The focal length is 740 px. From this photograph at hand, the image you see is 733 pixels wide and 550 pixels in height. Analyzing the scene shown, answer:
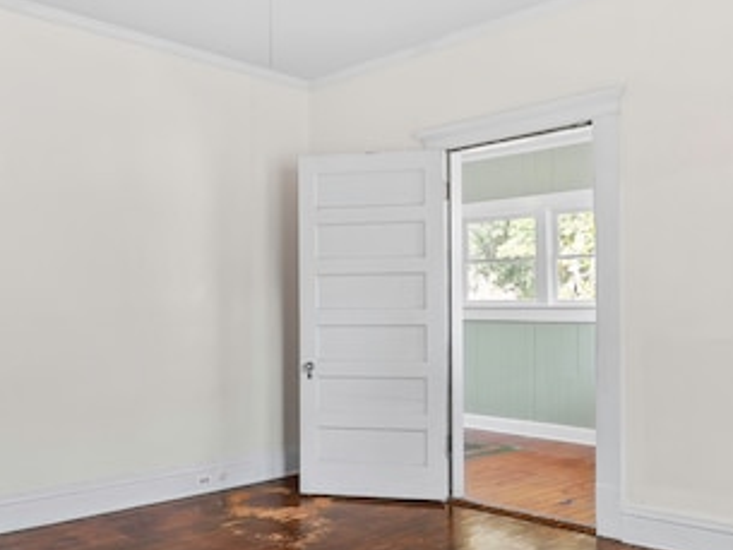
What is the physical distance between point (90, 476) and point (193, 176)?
6.70ft

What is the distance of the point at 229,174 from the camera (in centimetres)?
507

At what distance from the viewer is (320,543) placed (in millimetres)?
3856

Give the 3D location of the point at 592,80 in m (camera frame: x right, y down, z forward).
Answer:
(1.15, -1.03, 4.39)

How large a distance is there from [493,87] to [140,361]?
269 cm

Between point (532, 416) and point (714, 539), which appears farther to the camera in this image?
point (532, 416)

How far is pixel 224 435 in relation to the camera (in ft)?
16.2

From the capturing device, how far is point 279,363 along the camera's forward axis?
5.38 metres

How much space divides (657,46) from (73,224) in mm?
3216

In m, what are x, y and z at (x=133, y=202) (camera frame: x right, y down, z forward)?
(-1.45, -0.45, 4.44)

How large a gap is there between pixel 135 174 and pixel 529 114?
91.8 inches

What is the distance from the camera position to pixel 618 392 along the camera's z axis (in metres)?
4.23

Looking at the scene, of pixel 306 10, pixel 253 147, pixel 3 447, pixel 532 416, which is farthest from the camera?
pixel 532 416

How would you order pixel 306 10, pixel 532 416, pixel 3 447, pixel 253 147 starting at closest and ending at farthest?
pixel 3 447 → pixel 306 10 → pixel 253 147 → pixel 532 416

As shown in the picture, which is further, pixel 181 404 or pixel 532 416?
pixel 532 416

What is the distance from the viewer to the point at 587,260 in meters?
7.34

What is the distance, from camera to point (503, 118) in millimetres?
4669

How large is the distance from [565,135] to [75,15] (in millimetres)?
3185

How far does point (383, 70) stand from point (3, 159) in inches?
104

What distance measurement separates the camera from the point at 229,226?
5059 millimetres

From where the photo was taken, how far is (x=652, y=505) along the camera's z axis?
4.10 m

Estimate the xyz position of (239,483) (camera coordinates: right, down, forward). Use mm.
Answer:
(-886, 1447, 4995)

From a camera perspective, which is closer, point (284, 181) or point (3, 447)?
point (3, 447)
